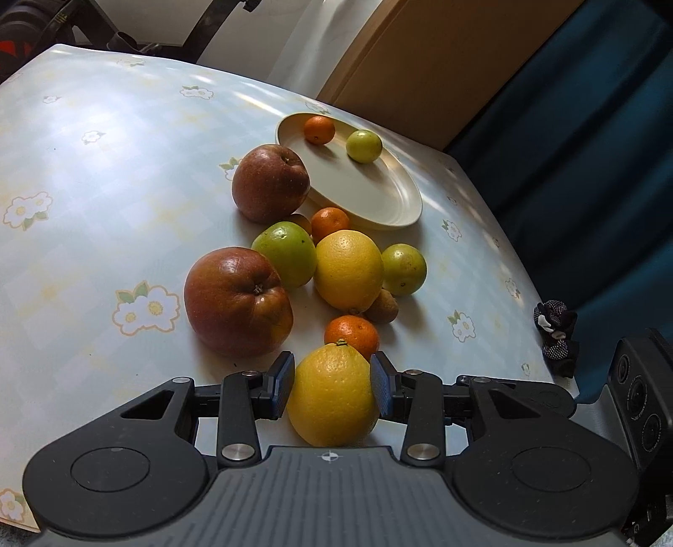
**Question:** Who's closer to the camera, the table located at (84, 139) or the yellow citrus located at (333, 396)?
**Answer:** the yellow citrus

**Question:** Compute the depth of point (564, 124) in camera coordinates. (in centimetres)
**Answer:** roughly 46.8 cm

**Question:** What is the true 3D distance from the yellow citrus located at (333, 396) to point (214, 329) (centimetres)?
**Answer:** roughly 7.0 cm

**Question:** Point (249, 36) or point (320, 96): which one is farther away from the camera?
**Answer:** point (249, 36)

